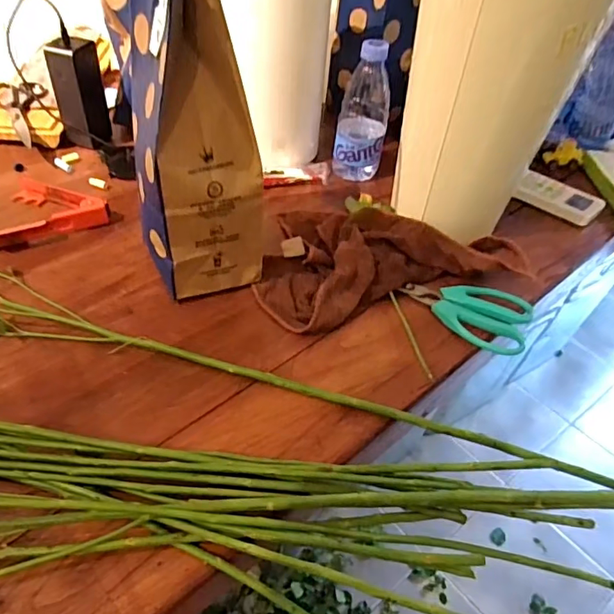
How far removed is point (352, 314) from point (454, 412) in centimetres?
86.7

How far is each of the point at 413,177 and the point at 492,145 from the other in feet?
0.29

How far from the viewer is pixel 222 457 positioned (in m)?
0.37

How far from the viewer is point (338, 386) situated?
0.46 m

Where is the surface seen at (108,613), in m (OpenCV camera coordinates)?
(-0.130, 0.202, 0.294)

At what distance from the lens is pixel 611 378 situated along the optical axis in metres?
1.63

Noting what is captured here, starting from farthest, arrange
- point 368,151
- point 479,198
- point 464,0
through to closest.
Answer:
point 368,151 → point 479,198 → point 464,0

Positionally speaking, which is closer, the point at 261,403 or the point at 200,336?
the point at 261,403

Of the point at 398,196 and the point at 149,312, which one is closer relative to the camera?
the point at 149,312

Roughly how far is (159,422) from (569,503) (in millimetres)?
326

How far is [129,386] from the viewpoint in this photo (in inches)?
17.02

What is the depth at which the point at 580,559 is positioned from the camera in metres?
1.11

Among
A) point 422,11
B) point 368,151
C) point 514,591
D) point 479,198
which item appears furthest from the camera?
point 514,591

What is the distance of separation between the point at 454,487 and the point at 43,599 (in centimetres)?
30.0

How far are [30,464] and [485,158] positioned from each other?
52.0cm

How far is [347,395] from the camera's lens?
17.34 inches

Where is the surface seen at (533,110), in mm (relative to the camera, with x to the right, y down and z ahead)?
(212, -182, 525)

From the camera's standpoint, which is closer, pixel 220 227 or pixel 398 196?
pixel 220 227

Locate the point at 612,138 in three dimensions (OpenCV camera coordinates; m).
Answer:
(0.454, -0.245, 0.838)

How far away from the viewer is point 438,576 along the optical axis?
1035 mm

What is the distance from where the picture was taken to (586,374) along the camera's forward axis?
5.217ft

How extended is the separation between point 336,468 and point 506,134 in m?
0.38

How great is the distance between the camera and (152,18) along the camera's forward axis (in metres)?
0.43
